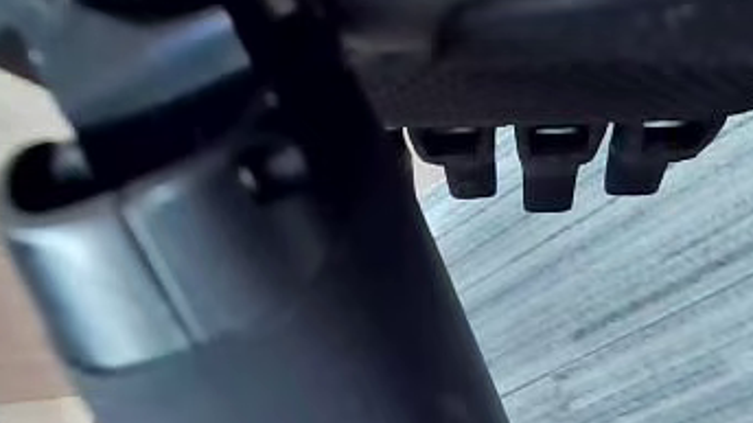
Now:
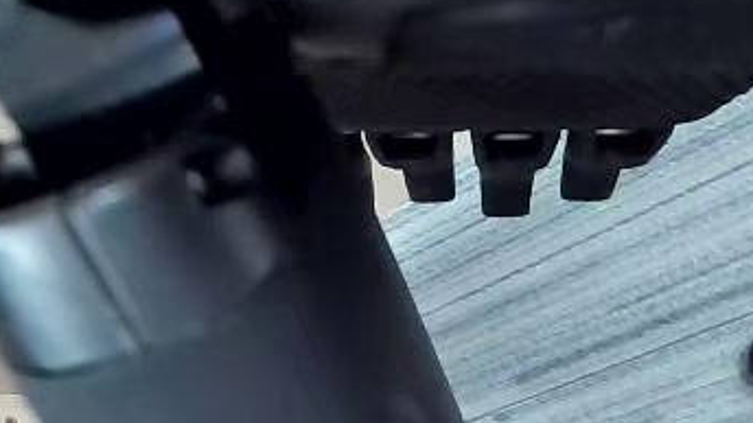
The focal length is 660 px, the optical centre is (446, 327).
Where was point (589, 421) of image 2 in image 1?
[651, 373]
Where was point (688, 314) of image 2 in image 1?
[745, 254]
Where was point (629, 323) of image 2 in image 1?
[684, 269]
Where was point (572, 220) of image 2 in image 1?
hidden
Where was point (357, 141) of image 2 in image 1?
on the gripper
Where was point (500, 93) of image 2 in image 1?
on the gripper
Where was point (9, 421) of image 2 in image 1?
hidden
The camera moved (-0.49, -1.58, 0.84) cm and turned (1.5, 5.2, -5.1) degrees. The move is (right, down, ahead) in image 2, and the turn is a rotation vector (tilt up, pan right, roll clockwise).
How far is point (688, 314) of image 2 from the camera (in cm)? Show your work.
Same point in image 1: (745, 254)
Lens distortion: small
Corrected for the turn = (745, 254) rotated by (-1.5, -5.2, 5.1) degrees = (679, 297)
Disparity in y = 297 - 314 = -17 px
Pixels from centre = 297 - 327 = -30 px
Depth = (focal length * move down - pixels from centre * move ahead) / disparity = (660 * (-1.58) - (-30) * 0.84) / (-17) = (-1042.8 - (-25.2)) / (-17) = -1017.6 / (-17) = 59.9 cm
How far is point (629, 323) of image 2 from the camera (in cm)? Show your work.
Same point in image 1: (684, 269)
Lens distortion: small
Corrected for the turn = (684, 269) rotated by (-1.5, -5.2, 5.1) degrees = (621, 306)
Disparity in y = 306 - 323 = -17 px
Pixels from centre = 306 - 327 = -21 px
Depth = (focal length * move down - pixels from centre * move ahead) / disparity = (660 * (-1.58) - (-21) * 0.84) / (-17) = (-1042.8 - (-17.64)) / (-17) = -1025.16 / (-17) = 60.3 cm
